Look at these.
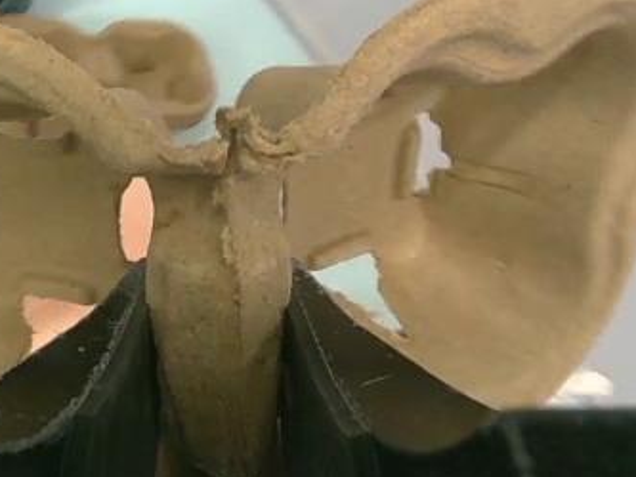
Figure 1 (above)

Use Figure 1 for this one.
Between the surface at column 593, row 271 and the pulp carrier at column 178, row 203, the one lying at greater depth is the surface at column 593, row 271.
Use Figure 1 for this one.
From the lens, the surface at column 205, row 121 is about 27 inches away.
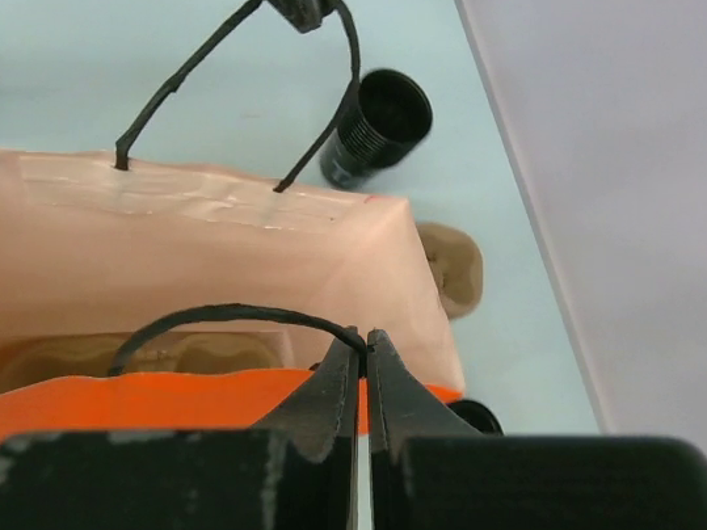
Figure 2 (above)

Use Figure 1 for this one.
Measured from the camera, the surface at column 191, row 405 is 5 inches away.
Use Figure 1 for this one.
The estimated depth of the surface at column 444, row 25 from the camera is 4 inches.
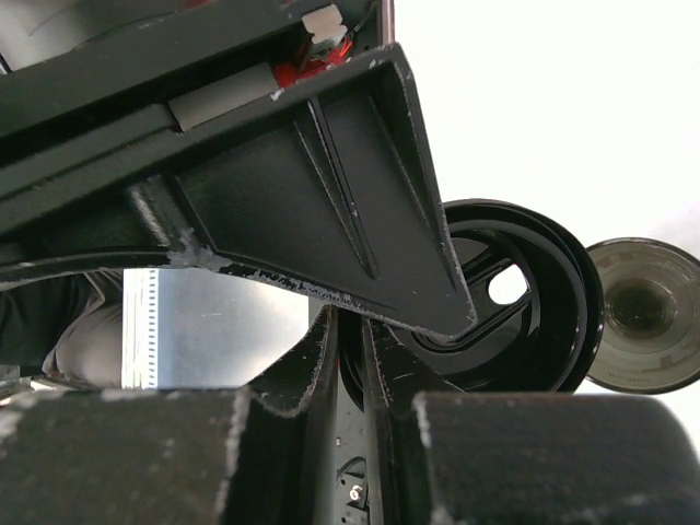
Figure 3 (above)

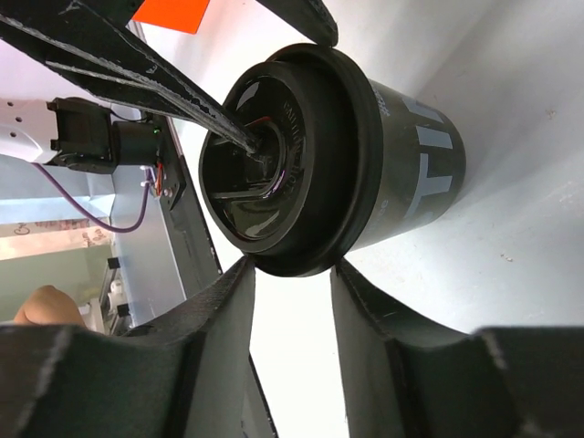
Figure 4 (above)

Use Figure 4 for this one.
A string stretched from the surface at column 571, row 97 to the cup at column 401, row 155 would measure 3 inches.
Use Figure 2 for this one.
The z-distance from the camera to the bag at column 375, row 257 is 12 inches.
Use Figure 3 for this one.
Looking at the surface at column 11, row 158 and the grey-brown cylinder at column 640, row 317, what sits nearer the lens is the surface at column 11, row 158.
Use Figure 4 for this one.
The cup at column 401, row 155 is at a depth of 5 inches.
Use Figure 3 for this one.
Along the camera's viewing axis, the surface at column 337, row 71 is 4 inches out.
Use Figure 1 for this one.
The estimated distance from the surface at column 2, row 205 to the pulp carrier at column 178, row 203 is 3 inches.
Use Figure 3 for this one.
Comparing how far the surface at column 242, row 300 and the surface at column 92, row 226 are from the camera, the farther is the surface at column 242, row 300.
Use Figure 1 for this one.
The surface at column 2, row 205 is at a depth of 6 inches.
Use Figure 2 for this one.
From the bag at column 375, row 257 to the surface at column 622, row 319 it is 21 inches.
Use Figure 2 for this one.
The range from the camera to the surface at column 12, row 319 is 13 inches.
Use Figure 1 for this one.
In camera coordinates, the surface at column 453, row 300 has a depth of 7 inches.
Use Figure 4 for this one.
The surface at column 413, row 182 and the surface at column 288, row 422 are 11 inches apart.
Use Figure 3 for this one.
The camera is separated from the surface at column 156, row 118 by 3 inches.
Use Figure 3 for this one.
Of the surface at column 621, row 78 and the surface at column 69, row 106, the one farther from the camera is the surface at column 621, row 78.
